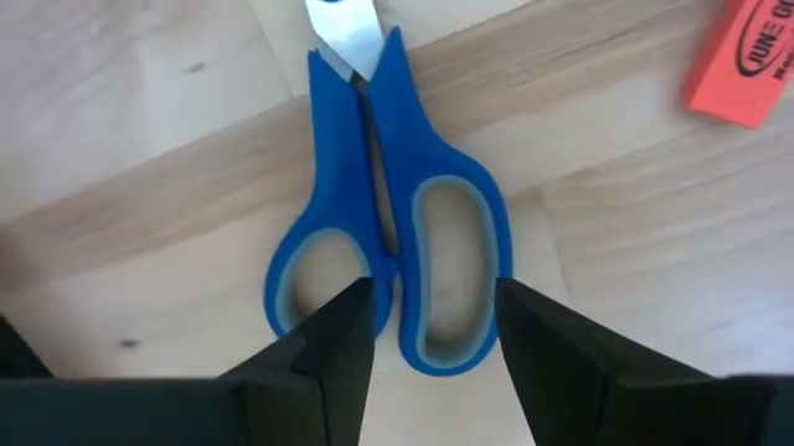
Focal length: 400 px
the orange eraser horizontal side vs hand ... Right
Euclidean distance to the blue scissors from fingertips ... 1.4 inches
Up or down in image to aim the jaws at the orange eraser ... Up
